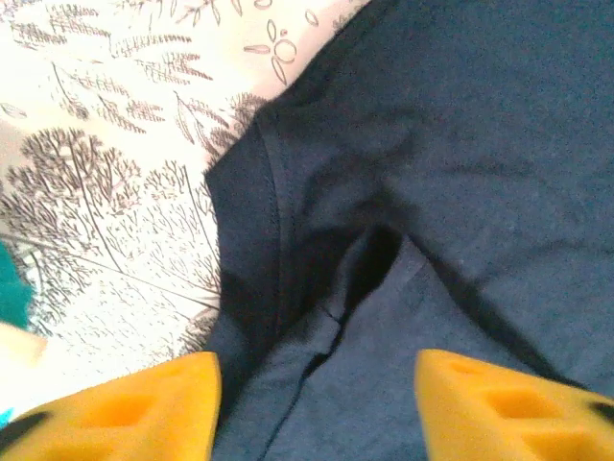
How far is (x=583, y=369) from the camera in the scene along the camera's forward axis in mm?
214

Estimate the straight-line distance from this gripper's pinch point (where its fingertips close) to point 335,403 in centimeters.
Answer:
7.8

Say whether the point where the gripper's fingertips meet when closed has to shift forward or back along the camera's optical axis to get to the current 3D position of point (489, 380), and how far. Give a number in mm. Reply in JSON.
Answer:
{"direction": "back", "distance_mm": 21}

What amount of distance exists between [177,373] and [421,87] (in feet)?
0.46

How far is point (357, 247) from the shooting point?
0.15 metres

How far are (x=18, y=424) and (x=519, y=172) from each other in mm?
198

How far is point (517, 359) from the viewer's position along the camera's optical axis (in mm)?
189

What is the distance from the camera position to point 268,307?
0.15m

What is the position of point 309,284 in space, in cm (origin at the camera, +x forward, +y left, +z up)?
(15.5, 0.0, -2.2)

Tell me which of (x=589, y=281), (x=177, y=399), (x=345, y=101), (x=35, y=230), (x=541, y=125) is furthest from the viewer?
(x=589, y=281)

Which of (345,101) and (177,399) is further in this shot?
(345,101)

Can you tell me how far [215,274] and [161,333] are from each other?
0.099 feet

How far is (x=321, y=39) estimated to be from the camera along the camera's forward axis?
0.14 meters

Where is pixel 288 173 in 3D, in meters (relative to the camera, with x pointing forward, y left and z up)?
(0.145, 0.009, 0.022)

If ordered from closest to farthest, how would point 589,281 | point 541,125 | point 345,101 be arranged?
point 345,101 < point 541,125 < point 589,281

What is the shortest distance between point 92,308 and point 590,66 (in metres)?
0.24

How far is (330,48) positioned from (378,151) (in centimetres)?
4.4

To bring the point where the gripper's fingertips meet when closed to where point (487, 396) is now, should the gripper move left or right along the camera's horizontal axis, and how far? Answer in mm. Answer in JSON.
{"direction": "right", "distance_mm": 32}

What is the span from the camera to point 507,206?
0.586 ft

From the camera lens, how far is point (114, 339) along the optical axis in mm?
137

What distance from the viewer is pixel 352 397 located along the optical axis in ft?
0.53

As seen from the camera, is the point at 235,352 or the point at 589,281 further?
the point at 589,281

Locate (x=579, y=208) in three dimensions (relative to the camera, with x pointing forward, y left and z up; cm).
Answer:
(19.2, -14.0, 1.2)

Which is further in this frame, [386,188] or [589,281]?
[589,281]

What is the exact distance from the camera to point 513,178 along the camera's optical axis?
17.7cm

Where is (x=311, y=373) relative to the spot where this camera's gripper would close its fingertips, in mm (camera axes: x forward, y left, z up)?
(58, 1, -23)

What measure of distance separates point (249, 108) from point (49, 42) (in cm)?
6.5
